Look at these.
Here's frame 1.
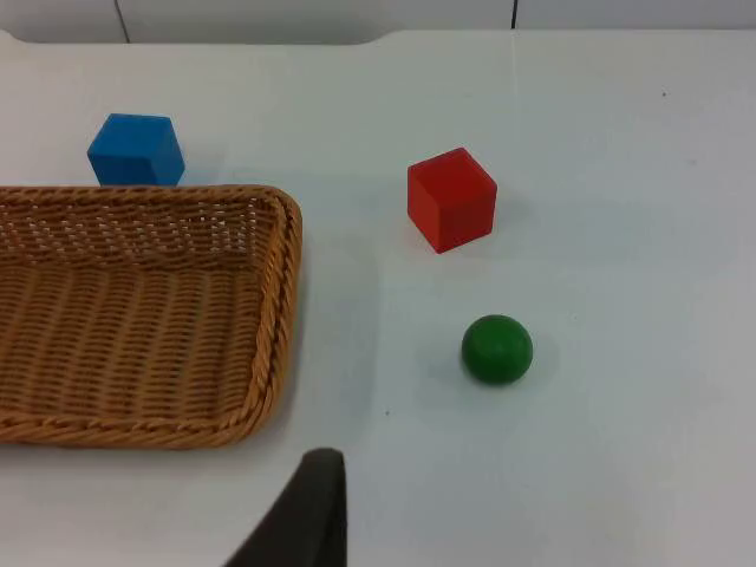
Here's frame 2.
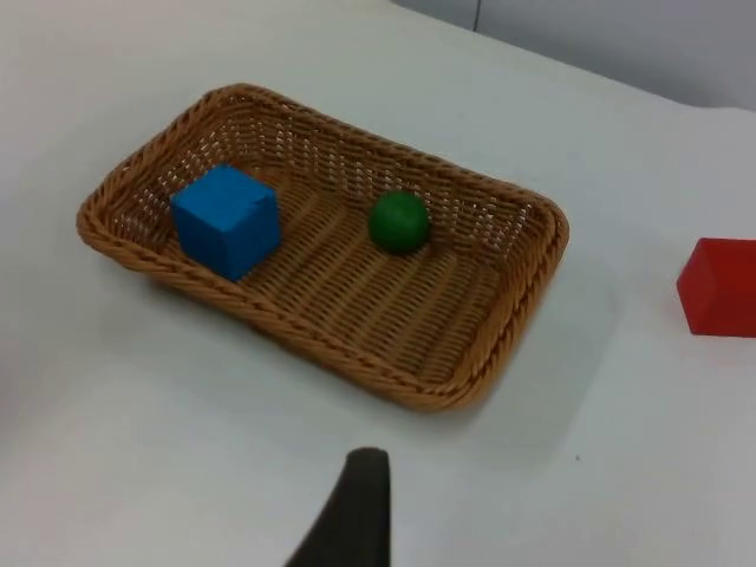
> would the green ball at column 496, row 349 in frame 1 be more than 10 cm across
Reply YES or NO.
NO
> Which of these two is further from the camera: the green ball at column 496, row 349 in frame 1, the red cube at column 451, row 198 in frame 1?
the red cube
